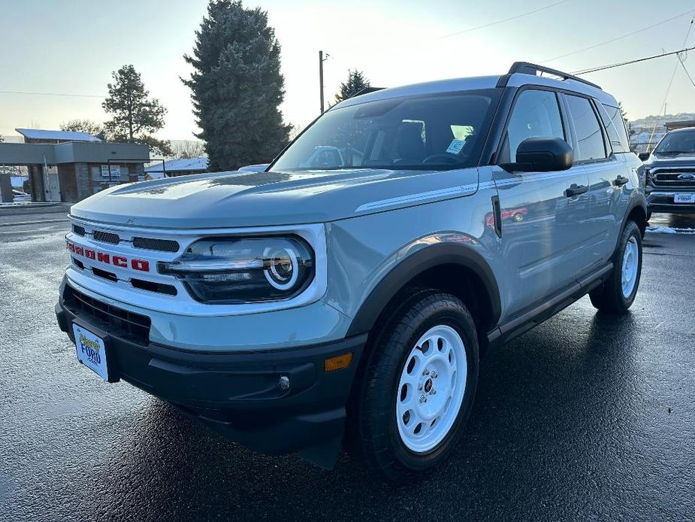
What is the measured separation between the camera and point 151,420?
292 centimetres

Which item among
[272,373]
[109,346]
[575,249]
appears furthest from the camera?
[575,249]

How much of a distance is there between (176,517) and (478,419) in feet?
5.46

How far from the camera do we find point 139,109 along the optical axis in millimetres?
55312

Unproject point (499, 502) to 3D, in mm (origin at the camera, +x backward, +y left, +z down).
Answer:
(-2150, -648, 1032)

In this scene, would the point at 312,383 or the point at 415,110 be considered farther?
the point at 415,110

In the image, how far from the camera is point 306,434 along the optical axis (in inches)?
73.9

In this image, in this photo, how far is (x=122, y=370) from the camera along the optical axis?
2.09m

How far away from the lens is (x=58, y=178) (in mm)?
40219

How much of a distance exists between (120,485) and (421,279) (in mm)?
1691

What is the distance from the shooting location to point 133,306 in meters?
2.01

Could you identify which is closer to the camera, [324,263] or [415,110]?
[324,263]

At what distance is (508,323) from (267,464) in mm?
1510

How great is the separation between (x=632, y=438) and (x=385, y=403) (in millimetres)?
1520

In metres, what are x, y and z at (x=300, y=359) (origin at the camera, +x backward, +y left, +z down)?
(-1.78, 0.16, 0.35)

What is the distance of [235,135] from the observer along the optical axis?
106 ft

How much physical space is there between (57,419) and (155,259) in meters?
1.68

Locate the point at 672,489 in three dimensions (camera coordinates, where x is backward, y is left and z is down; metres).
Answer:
(-2.22, -1.43, 1.01)

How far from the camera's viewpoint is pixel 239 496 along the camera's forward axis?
2.23m

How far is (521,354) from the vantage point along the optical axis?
3.88 meters

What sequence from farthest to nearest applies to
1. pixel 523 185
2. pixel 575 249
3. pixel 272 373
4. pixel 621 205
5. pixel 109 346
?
pixel 621 205 > pixel 575 249 > pixel 523 185 > pixel 109 346 > pixel 272 373

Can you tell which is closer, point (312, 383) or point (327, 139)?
point (312, 383)

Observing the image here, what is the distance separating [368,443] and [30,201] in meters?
45.3
